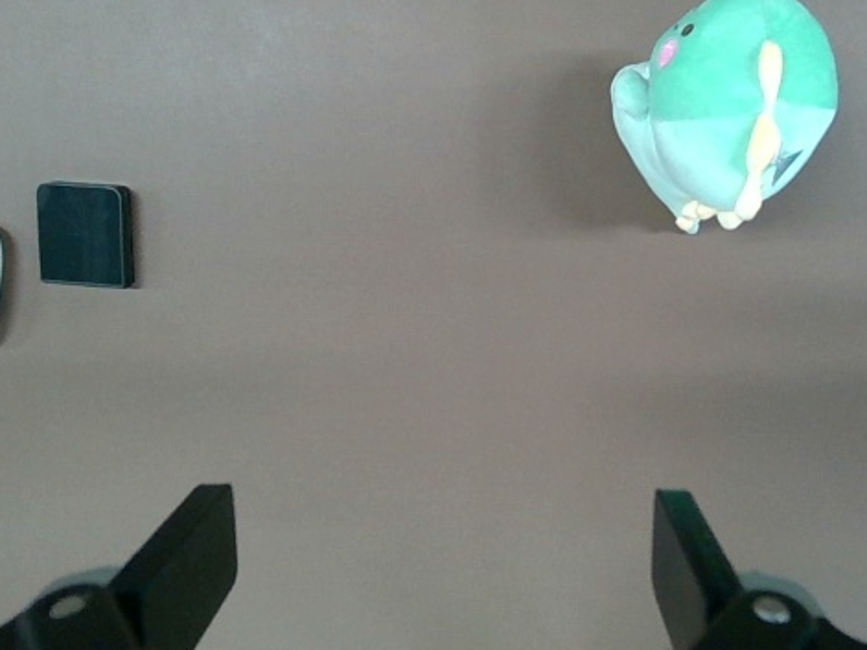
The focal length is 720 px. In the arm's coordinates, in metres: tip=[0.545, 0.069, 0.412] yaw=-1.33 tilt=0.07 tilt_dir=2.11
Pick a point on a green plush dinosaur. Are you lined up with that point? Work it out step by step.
Green plush dinosaur: at (729, 100)
Going straight down, the gripper lands at: (512, 251)
Error right in the image ≈ 0.124 m
Error up in the image ≈ 0.106 m
Image right, in the arm's axes = (cos(yaw), sin(yaw)) = (cos(-1.33), sin(-1.33)) = (0.238, -0.971)
Image up, in the arm's axes = (-sin(yaw), cos(yaw)) = (0.971, 0.238)
Move = error right × image right + error up × image up = 0.124 × (0.238, -0.971) + 0.106 × (0.971, 0.238) = (0.132, -0.095) m
Target = tip + move = (0.545, 0.069) + (0.132, -0.095) = (0.677, -0.026) m
Length of the move = √(0.132² + (-0.095)²) = 0.163 m
Lined up (within 0.02 m)? 0.163 ≥ 0.02, so no
